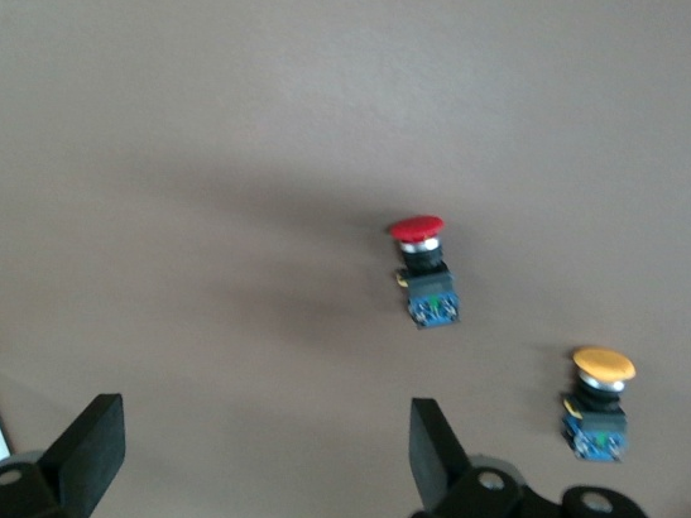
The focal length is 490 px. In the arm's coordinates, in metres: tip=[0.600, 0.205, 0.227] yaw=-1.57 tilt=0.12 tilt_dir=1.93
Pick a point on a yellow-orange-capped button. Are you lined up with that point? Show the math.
Yellow-orange-capped button: at (598, 402)
Spot straight below the gripper: (320, 261)
Error right in the image ≈ 0.209 m
Error up in the image ≈ -0.100 m
Image right, in the arm's axes = (cos(yaw), sin(yaw)) = (cos(-1.57), sin(-1.57)) = (0.001, -1.000)
Image up, in the arm's axes = (-sin(yaw), cos(yaw)) = (1.000, 0.001)
Move = error right * image right + error up * image up = 0.209 * (0.001, -1.000) + (-0.100) * (1.000, 0.001) = (-0.100, -0.209) m
Target = tip + move = (0.600, 0.205) + (-0.100, -0.209) = (0.500, -0.004) m
Distance to move = sqrt((-0.100)^2 + (-0.209)^2) = 0.232 m
Lined up (within 0.02 m)? 0.232 >= 0.02, so no
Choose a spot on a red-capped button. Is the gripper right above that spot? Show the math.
Red-capped button: at (425, 262)
Spot straight below the gripper: (320, 261)
Error right in the image ≈ 0.077 m
Error up in the image ≈ 0.007 m
Image right, in the arm's axes = (cos(yaw), sin(yaw)) = (cos(-1.57), sin(-1.57)) = (0.001, -1.000)
Image up, in the arm's axes = (-sin(yaw), cos(yaw)) = (1.000, 0.001)
Move = error right * image right + error up * image up = 0.077 * (0.001, -1.000) + 0.007 * (1.000, 0.001) = (0.007, -0.077) m
Target = tip + move = (0.600, 0.205) + (0.007, -0.077) = (0.607, 0.128) m
Distance to move = sqrt(0.007^2 + (-0.077)^2) = 0.077 m
Lined up (within 0.02 m)? 0.077 >= 0.02, so no
